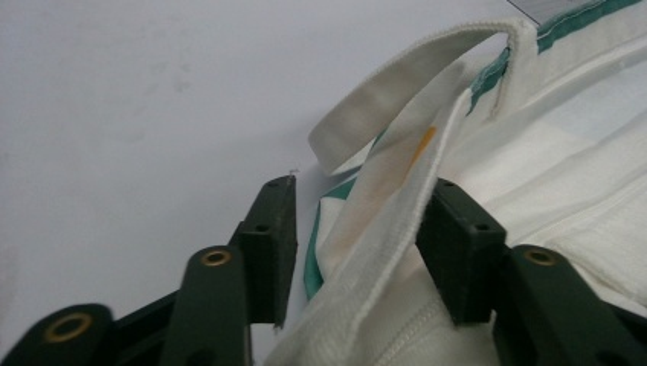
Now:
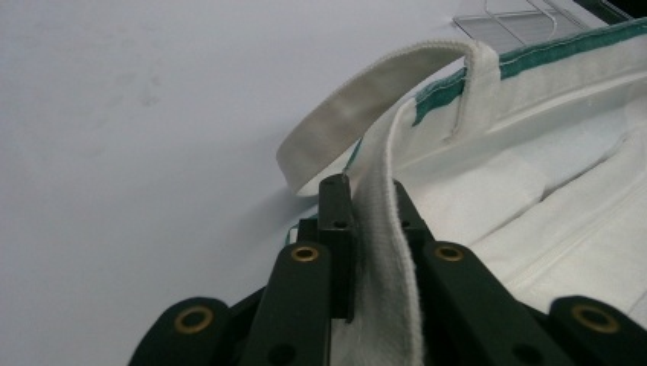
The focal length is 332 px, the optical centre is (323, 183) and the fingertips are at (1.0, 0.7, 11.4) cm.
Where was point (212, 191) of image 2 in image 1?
[248, 171]
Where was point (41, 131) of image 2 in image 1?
[88, 120]
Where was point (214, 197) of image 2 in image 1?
[249, 177]
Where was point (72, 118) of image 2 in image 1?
[114, 107]
